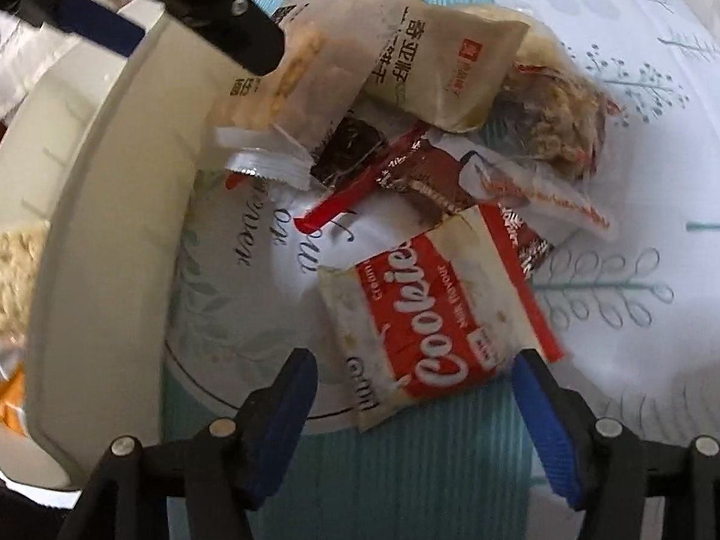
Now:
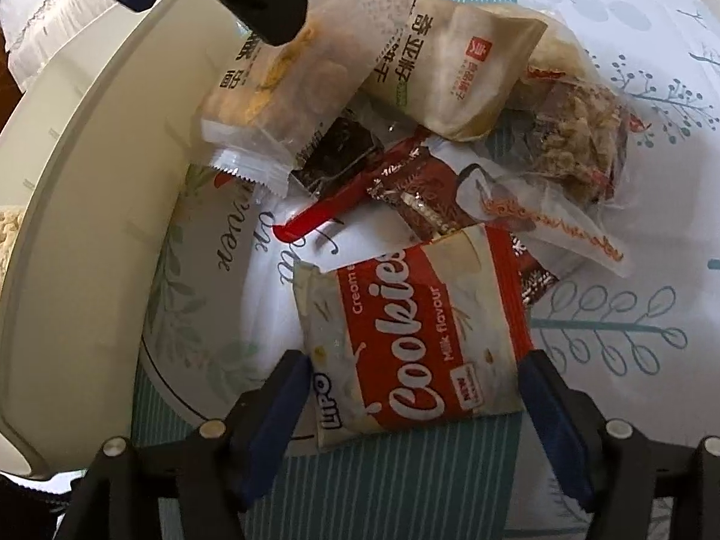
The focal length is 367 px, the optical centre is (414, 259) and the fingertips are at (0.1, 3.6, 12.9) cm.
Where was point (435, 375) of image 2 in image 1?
[454, 342]
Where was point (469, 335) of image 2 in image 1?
[479, 301]
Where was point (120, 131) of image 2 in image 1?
[135, 141]
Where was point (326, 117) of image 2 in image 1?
[334, 117]
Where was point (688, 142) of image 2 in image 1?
[660, 120]
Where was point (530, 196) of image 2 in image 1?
[523, 176]
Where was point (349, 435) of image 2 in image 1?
[384, 411]
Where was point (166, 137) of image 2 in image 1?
[175, 146]
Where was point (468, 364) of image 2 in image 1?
[483, 326]
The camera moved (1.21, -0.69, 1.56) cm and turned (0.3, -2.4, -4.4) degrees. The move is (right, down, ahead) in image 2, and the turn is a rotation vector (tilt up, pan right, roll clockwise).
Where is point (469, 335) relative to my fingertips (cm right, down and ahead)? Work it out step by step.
Match in image 1: (479, 301)
Lens distortion: small
Without the rotation = (479, 301) rotated by (-0.3, 2.4, 4.4) degrees = (491, 309)
Shift in y = 309 - 335 = -26 px
Pixels from centre = 309 - 259 = 50 px
Depth = (focal length * move down - pixels from centre * move ahead) / shift = (367 * (-0.69) - 50 * 1.56) / (-26) = (-253.23 - 78) / (-26) = -331.23 / (-26) = 12.7 cm
Right of the camera = (x - centre x) * depth / focal length = (469 - 414) * 12.7 / 367 = 1.9 cm
Down from the camera = (y - centre y) * depth / focal length = (335 - 259) * 12.7 / 367 = 2.6 cm
Offset = (right, down, depth) - fingertips = (1.9, 2.6, 12.7) - (0.1, 3.6, 12.9) = (1.8, -1.0, -0.2) cm
Between the fingers? yes
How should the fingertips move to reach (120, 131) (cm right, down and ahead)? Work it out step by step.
Match in image 1: (135, 141)
Lens distortion: too large to triangulate
Depth ~ 12.0 cm
Right of the camera ~ -13.6 cm
Down from the camera ~ -5.9 cm
Offset = (right, down, depth) - fingertips = (-13.6, -5.9, 12.0) - (0.1, 3.6, 12.9) = (-13.7, -9.5, -0.9) cm
Between the fingers? no
